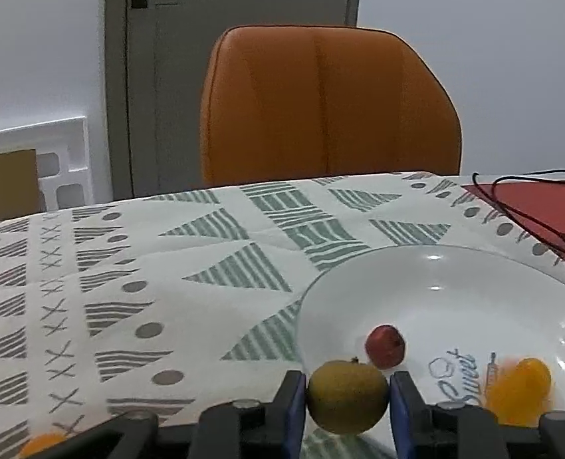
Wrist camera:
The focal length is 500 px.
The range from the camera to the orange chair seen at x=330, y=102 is 31.7 in.
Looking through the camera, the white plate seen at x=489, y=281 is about 12.8 in away.
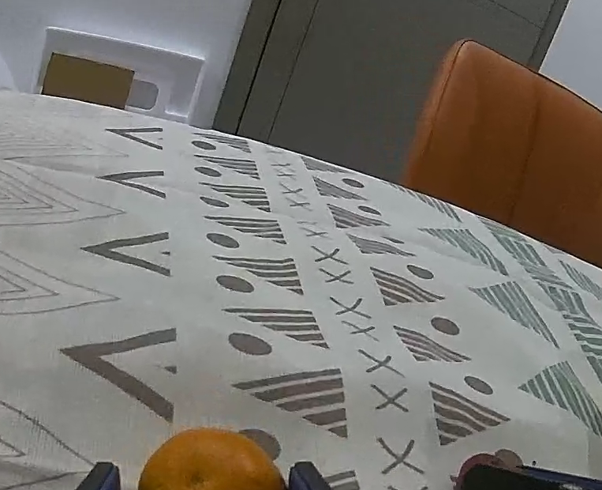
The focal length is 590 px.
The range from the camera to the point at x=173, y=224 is 12.1 in.
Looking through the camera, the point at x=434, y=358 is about 11.2 in away.
